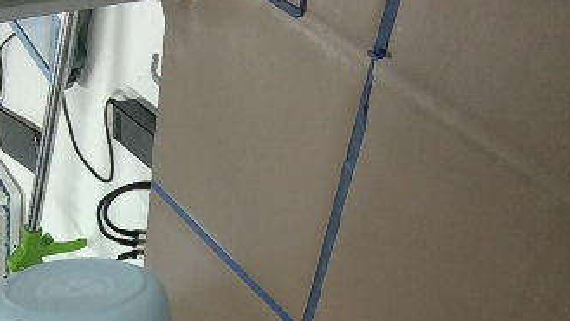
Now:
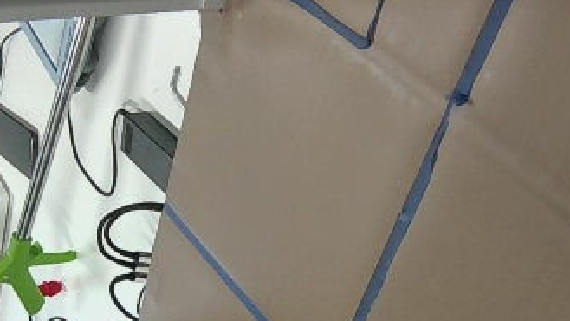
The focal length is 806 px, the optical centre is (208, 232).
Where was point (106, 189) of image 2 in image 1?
[105, 176]
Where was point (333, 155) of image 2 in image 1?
[285, 116]
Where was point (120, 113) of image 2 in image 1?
[109, 103]
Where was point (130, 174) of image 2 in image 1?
[124, 158]
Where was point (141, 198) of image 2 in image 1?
[134, 179]
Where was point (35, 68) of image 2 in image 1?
[31, 69]
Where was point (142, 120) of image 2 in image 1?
[129, 107]
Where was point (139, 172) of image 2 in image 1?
[131, 156]
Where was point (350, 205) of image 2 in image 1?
[304, 160]
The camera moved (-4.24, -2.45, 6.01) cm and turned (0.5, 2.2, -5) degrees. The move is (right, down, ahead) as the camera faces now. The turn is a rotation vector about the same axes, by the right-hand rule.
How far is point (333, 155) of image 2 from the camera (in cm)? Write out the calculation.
In image 1: (285, 116)
Lens distortion: small
Without the rotation = (285, 116) rotated by (-0.5, -2.2, 5) degrees = (263, 129)
Parallax in x = 263 - 333 = -70 px
Pixels from centre = 263 - 208 = 55 px
Depth = (focal length × move right - pixels from centre × move ahead) / parallax = (806 × (-4.24) - 55 × 6.01) / (-70) = (-3417.44 - 330.55) / (-70) = -3747.99 / (-70) = 53.5 cm
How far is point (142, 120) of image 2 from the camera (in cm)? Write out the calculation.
In image 1: (129, 107)
Lens distortion: small
Without the rotation = (129, 107) rotated by (-0.5, -2.2, 5) degrees = (109, 106)
Parallax in x = 109 - 142 = -33 px
Pixels from centre = 109 - 208 = -99 px
Depth = (focal length × move right - pixels from centre × move ahead) / parallax = (806 × (-4.24) - (-99) × 6.01) / (-33) = (-3417.44 - (-594.99)) / (-33) = -2822.45 / (-33) = 85.5 cm
